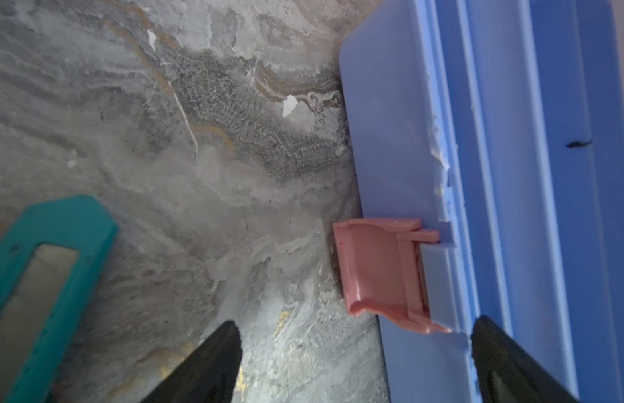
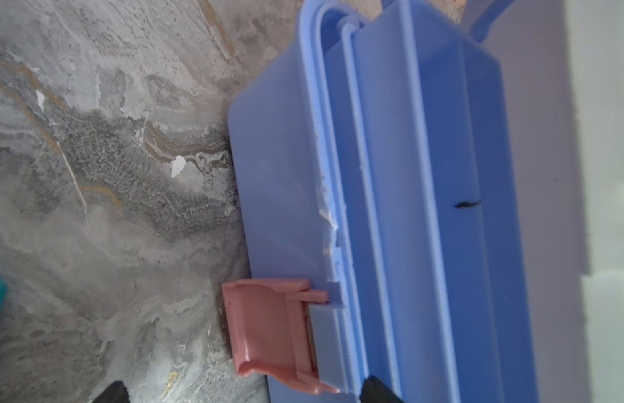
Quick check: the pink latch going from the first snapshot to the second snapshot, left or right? Left.
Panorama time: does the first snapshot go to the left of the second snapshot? Yes.
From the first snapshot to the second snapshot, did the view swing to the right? Yes.
